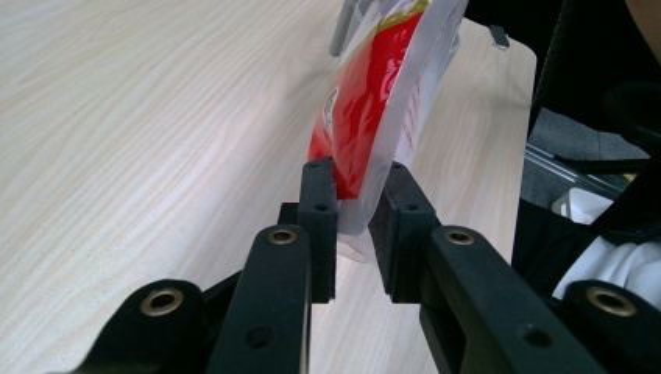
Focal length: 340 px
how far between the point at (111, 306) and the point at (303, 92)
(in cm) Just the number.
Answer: 23.9
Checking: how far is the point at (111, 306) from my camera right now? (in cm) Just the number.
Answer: 20.6
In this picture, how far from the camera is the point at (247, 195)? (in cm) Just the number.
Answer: 26.5
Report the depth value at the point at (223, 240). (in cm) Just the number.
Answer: 24.2
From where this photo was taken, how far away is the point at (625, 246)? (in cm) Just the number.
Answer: 37.5
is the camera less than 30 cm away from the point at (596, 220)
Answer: No.
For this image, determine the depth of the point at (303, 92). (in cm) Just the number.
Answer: 33.8
